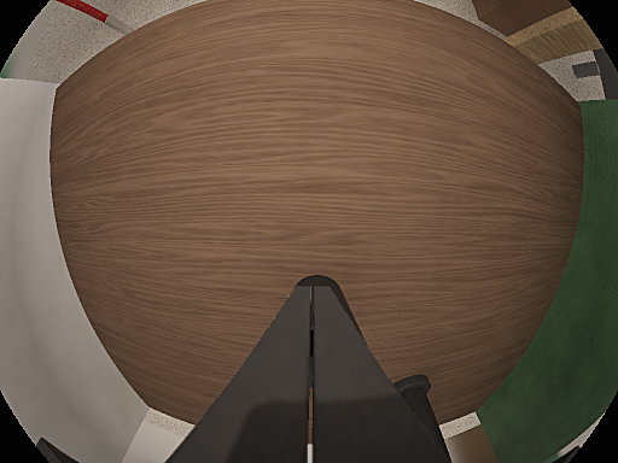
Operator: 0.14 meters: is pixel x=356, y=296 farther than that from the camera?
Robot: yes
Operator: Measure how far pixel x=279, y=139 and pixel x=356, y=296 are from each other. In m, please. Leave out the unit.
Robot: 0.196
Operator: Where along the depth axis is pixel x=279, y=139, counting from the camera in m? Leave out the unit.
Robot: 0.199
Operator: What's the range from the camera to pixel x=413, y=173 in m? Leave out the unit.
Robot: 0.205
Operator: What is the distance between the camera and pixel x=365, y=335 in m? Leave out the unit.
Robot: 0.268
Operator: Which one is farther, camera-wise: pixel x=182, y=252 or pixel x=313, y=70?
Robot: pixel x=182, y=252
